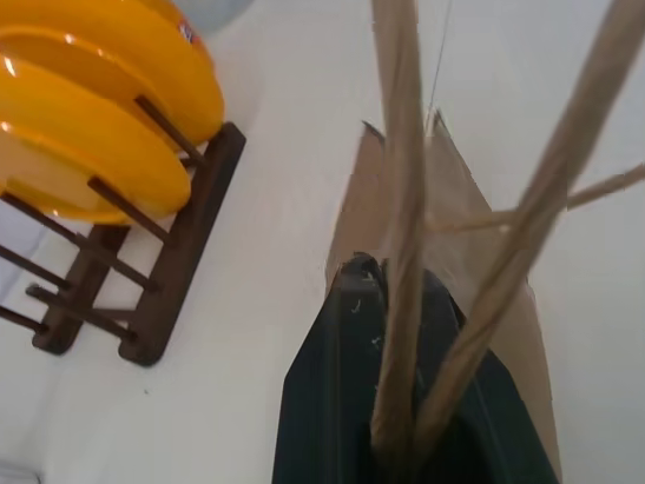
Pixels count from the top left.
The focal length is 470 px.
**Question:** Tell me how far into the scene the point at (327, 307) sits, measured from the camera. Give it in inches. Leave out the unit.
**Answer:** 2.9

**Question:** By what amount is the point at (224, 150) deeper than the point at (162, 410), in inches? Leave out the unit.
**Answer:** 3.4

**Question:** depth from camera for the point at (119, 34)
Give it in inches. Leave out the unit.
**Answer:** 10.9

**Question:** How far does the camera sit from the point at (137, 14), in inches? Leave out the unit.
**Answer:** 10.8

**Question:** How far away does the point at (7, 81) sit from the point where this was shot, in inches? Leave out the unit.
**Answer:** 9.1

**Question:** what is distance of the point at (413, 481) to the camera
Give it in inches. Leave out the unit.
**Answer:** 2.5

